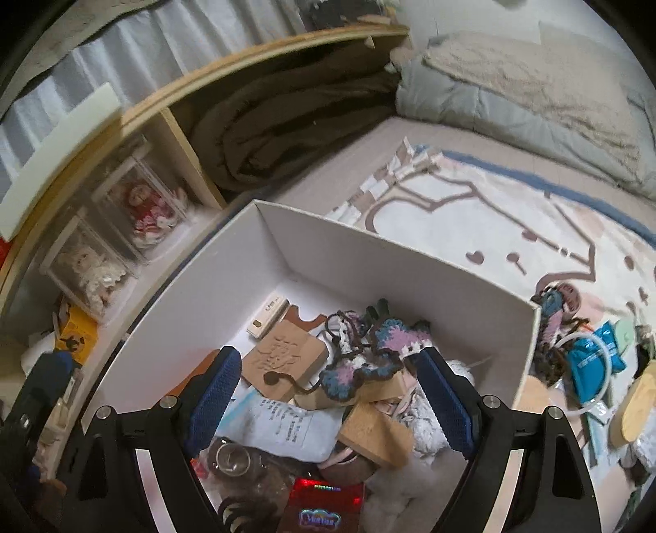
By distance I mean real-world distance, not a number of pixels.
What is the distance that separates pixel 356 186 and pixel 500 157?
1.129 feet

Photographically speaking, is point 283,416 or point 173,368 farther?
point 173,368

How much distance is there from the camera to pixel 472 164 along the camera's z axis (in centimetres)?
37.4

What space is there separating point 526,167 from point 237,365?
60.9cm

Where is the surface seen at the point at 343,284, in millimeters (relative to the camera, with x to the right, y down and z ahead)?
(13, 2, 259)

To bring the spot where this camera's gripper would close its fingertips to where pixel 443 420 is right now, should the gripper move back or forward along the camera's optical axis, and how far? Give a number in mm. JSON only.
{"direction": "back", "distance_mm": 52}

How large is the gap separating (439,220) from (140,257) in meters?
0.586

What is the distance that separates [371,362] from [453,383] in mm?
83

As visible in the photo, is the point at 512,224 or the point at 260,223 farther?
the point at 512,224

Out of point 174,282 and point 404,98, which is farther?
point 404,98

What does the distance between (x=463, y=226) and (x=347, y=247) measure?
21.6 cm

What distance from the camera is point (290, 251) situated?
0.283 meters

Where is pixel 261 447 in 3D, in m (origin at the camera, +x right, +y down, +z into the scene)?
(-0.046, 0.111, 0.140)

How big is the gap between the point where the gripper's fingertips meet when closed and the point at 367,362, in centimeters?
4.4

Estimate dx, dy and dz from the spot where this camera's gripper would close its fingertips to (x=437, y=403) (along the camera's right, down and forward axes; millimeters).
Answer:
(41, 11, -44)

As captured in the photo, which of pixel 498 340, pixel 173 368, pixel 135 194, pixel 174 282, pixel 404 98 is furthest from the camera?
pixel 404 98

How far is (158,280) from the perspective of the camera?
0.407 meters

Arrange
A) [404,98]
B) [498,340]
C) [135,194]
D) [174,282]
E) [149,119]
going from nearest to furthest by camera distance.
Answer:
[498,340] < [174,282] < [149,119] < [135,194] < [404,98]

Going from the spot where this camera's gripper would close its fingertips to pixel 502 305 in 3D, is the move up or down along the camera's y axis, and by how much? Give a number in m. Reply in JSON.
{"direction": "up", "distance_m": 0.022}

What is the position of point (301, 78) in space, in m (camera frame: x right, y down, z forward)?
(-0.057, -0.397, 0.373)

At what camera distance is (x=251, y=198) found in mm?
505

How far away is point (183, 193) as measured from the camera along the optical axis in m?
0.465

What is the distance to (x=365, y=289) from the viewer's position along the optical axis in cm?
24.1

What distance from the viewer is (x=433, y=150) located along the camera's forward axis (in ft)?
1.253

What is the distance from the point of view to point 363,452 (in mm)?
138

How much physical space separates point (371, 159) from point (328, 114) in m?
0.136

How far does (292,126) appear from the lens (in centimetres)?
40.6
